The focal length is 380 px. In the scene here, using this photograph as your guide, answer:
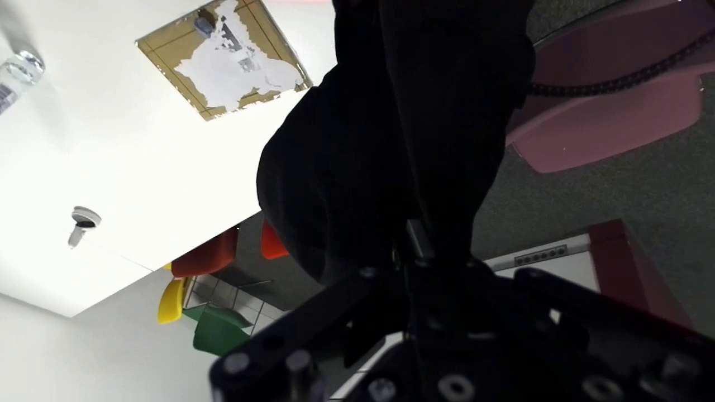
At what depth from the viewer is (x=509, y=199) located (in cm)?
202.1

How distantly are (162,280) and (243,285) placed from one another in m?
0.697

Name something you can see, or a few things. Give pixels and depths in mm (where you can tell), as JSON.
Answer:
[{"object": "bottle", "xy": [19, 78], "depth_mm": 820}, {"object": "jersey", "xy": [385, 146]}]

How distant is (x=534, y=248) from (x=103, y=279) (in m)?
2.370

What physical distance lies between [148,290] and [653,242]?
3450 millimetres

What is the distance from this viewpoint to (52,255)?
1.753 m

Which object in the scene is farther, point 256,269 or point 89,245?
point 256,269

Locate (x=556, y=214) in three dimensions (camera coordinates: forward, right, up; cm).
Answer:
(206.0, 110.4, -7.7)

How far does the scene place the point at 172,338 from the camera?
3.038 metres

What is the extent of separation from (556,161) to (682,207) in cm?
121.1

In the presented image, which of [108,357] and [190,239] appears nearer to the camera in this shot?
[190,239]

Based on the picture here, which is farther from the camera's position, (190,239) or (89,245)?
(89,245)

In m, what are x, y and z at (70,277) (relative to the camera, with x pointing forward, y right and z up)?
(1.964, -1.443, -0.398)

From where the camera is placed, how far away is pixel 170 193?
1181 millimetres

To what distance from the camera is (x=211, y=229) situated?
1.318 meters

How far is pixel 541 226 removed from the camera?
215.9cm

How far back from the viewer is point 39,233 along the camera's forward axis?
1569 millimetres

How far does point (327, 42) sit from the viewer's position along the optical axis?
0.690 meters
